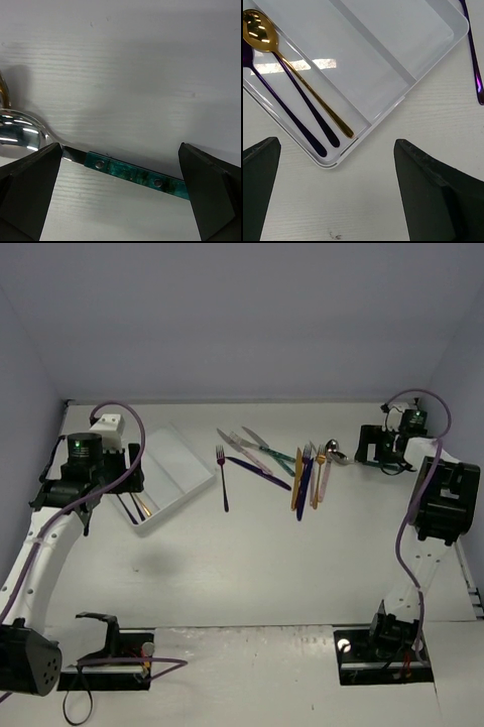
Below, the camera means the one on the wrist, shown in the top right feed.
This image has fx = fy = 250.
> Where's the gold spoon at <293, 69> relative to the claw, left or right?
Left
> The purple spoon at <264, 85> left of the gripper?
Yes
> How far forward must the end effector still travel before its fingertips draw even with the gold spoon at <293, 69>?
~17.9 cm
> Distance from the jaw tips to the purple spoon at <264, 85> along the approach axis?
~15.9 cm
